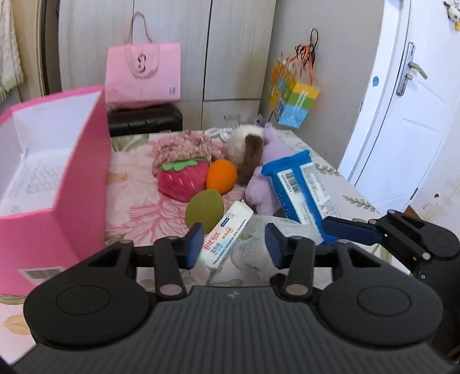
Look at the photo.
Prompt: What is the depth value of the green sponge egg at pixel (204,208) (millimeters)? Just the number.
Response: 206

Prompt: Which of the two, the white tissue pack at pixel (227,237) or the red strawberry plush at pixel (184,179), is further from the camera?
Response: red strawberry plush

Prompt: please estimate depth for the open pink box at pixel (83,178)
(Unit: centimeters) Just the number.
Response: 15

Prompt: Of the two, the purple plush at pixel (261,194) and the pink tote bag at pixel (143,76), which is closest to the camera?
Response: purple plush

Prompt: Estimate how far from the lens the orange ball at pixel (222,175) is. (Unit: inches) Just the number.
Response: 10

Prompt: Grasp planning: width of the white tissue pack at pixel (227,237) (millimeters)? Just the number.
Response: 22

